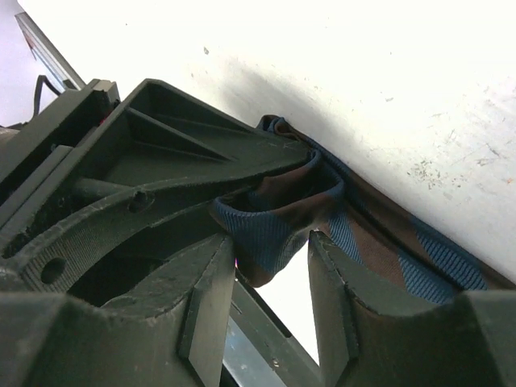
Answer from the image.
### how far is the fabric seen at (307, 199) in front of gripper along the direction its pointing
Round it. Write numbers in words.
one centimetre

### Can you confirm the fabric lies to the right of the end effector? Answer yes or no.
yes

